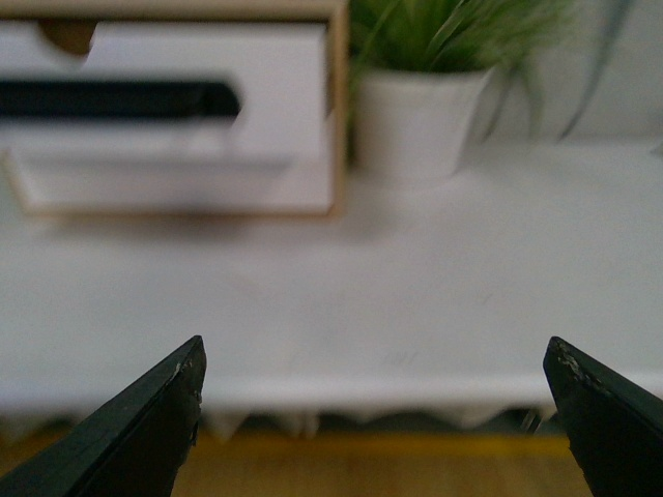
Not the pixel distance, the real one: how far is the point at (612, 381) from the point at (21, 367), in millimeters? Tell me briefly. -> Approximately 338 mm.
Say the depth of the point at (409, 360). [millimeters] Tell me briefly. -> That's 284 mm.
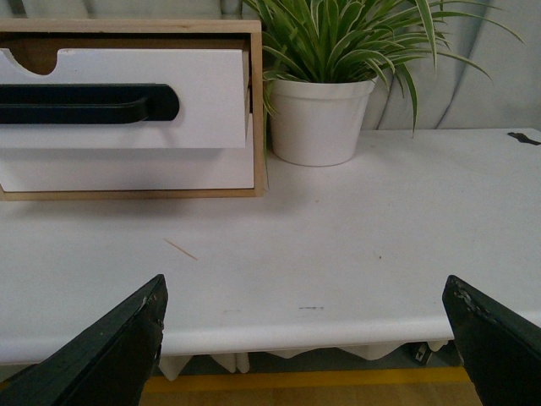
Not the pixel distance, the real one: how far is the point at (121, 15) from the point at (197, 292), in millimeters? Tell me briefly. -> Approximately 521 mm.
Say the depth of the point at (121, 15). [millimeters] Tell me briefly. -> That's 575 mm.
